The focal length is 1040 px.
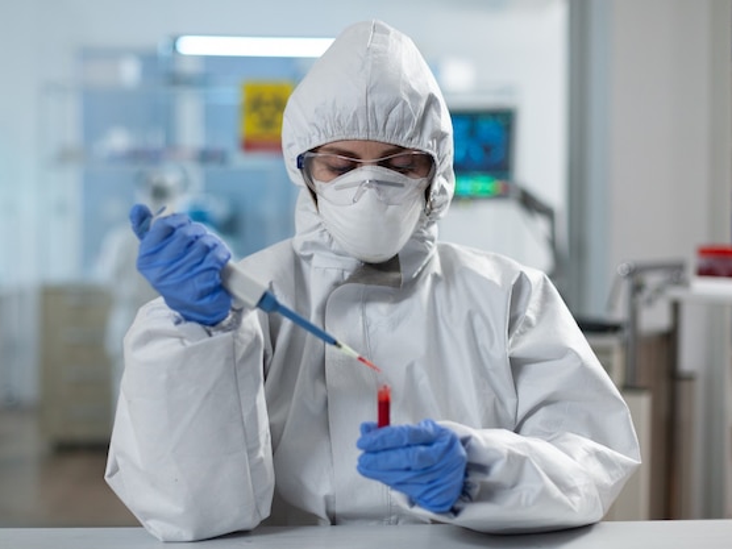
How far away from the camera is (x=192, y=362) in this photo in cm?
114

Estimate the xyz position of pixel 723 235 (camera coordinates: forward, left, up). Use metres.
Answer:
(3.76, -1.29, 0.14)

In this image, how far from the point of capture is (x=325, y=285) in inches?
54.1

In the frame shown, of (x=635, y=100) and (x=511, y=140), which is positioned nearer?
(x=635, y=100)

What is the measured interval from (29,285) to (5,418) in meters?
0.84

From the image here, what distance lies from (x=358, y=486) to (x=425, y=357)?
0.60 feet

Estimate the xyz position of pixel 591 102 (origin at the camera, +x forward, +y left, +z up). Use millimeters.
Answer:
(4385, -948, 724)

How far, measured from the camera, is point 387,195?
1311mm

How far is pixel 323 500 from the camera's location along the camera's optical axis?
1.29 meters

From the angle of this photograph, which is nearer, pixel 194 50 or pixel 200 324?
pixel 200 324

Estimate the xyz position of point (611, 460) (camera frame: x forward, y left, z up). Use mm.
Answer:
(1240, -291, -220)

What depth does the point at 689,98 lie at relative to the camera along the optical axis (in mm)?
3989

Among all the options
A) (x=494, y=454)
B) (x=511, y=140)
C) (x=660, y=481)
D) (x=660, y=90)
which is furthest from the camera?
(x=511, y=140)

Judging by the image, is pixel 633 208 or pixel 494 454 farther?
pixel 633 208

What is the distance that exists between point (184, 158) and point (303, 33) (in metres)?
0.92

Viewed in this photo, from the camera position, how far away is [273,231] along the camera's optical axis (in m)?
5.46

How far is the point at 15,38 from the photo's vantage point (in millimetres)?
6307

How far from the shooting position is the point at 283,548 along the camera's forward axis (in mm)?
1098

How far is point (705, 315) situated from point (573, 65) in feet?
4.11

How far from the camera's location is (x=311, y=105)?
1340mm

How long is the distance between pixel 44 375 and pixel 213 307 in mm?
4486

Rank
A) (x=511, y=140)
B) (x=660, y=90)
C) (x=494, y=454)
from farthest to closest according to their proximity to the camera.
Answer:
(x=511, y=140)
(x=660, y=90)
(x=494, y=454)

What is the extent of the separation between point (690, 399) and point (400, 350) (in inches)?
79.5
